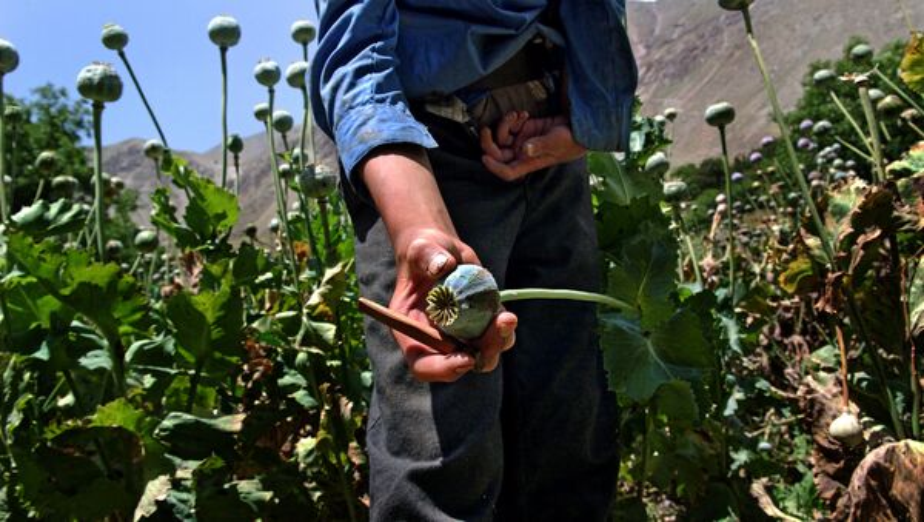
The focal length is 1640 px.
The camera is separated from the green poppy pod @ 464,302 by 1.43 m.
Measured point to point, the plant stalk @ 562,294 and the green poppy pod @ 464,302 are 0.36 m apart.
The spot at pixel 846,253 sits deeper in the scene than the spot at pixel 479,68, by 0.35 m.
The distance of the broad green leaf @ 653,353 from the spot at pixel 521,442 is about 0.20 m.
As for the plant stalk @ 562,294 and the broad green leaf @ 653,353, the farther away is the broad green leaf.
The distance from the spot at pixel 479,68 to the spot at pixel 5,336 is 0.84 m.
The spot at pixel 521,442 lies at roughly 2.03 m from the camera.
